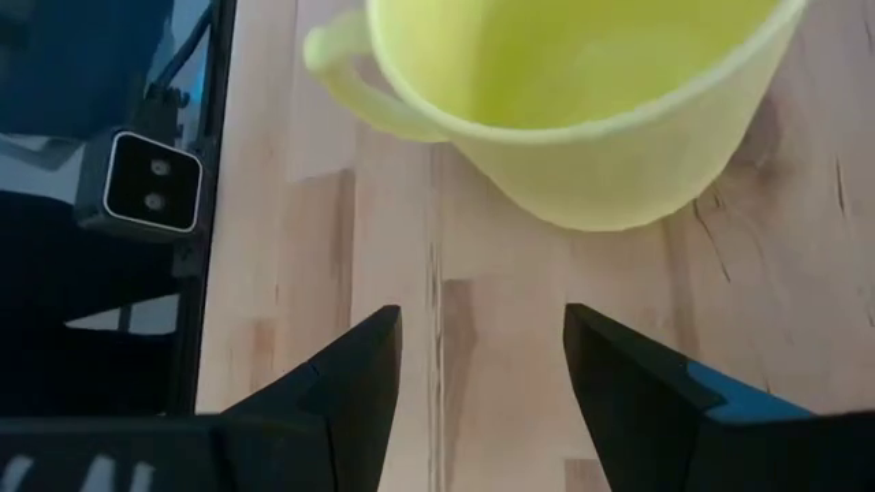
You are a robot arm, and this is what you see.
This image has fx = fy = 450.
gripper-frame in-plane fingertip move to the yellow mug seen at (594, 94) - Right: 2 inches, up: 2 inches.
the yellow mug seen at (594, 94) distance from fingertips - 4 inches.
